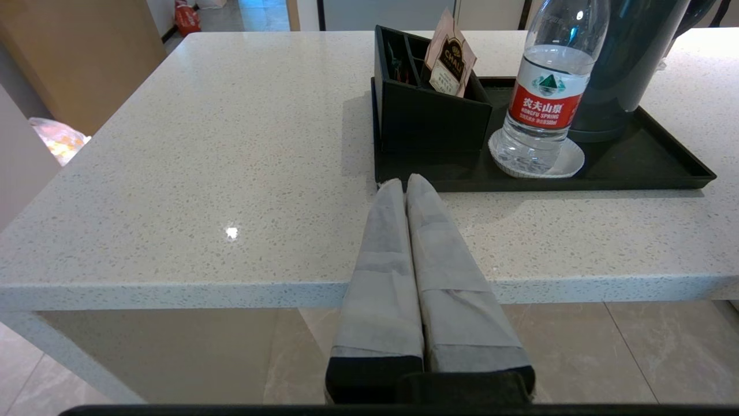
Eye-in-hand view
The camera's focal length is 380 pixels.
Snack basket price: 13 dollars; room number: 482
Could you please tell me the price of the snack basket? 13 dollars
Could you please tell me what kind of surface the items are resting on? They are on a pale, speckled countertop with a glossy finish.
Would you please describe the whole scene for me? A gripper with two pale grey fingers reaches towards a light speckled counter. On the counter is a black tray holding a dark organiser with packets in it, a clear water bottle with a red and white label on a white saucer, and a large dark container. Light floor tiles can be seen below the counter.
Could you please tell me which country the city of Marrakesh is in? Morocco
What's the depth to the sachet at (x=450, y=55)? 42.3 centimeters.
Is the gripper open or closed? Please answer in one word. Closed
